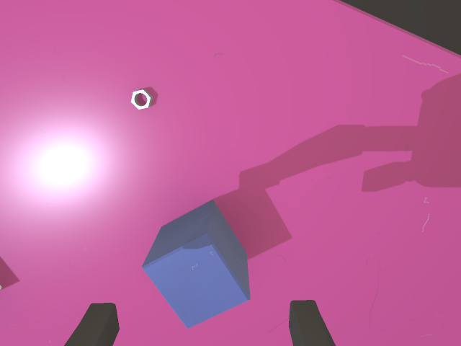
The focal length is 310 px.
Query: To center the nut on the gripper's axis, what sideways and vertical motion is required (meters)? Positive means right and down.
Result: [-0.042, -0.066]
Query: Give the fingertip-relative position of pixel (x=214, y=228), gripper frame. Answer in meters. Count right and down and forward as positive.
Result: [0.001, -0.005, 0.054]
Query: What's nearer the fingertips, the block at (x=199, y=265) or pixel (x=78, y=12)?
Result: block at (x=199, y=265)
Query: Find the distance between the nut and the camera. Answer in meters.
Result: 0.169
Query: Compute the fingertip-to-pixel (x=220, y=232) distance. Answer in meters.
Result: 0.060
